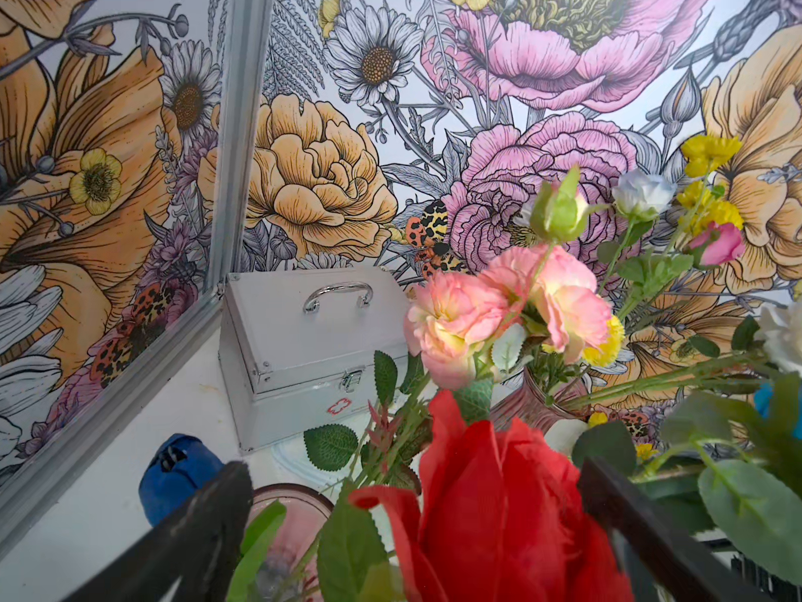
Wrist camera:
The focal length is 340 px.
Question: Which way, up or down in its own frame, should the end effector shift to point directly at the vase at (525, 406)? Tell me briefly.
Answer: Go down.

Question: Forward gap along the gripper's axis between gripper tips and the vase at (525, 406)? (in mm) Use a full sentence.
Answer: In the pointing direction, the distance still to close between the jaws and the vase at (525, 406) is 285 mm.

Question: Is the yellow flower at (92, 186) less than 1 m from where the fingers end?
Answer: yes

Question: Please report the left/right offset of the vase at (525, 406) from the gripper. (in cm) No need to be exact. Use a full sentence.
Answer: Compared with the fingertips, the vase at (525, 406) sits off to the side by 15 cm right.

